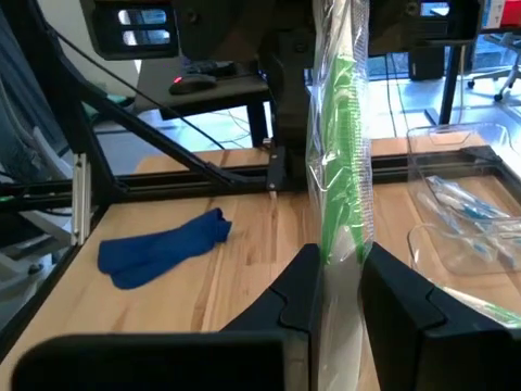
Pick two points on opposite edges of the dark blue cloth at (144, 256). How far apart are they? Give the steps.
Actual size ≈ 19.4 cm
Endpoints: (98, 270), (228, 232)
Size in the image = sqrt((228 - 98)^2 + (270 - 232)^2) = 135 px
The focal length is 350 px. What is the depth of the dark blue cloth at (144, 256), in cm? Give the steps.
Distance = focal length * actual size / size in the image = 350 * 19.4 / 135 = 50.3 cm
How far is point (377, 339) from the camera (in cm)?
8.2
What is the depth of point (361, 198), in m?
0.091
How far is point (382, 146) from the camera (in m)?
0.773
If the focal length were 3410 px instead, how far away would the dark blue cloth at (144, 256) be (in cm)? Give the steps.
Distance = focal length * actual size / size in the image = 3410 * 19.4 / 135 = 490.0 cm
